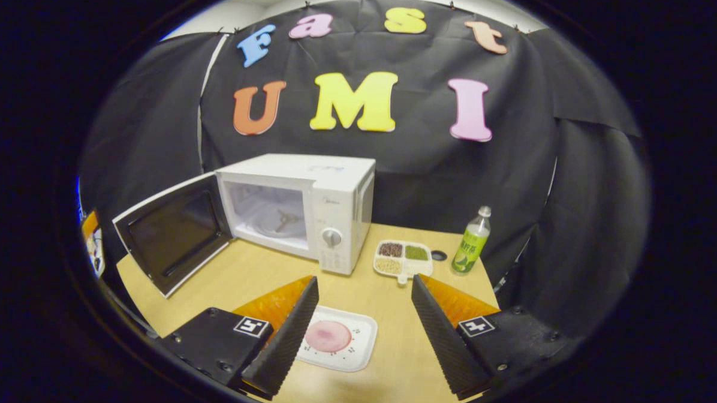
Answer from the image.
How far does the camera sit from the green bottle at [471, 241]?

389 mm

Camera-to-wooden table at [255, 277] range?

407 mm

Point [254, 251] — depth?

507 mm

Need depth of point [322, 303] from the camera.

359 mm

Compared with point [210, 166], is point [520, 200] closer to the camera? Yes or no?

Yes

